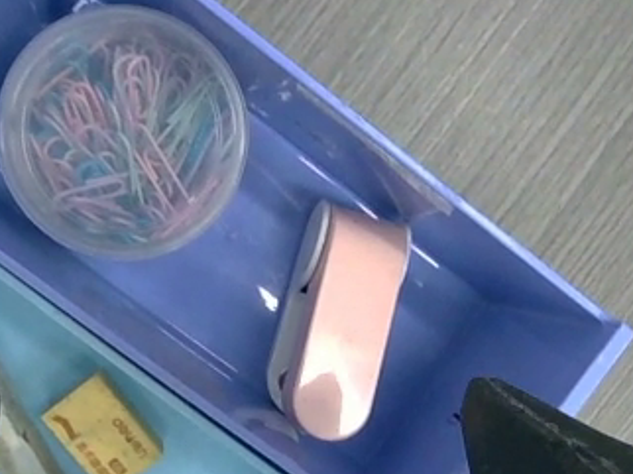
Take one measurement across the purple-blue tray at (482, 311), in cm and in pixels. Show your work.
True span ≈ 7.3 cm
Edge pixels: (138, 363), (338, 100)
Span in pixels = √((338 - 138)² + (363 - 100)²) = 330 px
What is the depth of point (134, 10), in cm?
18.0
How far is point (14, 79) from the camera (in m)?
0.180
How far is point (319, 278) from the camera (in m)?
0.210
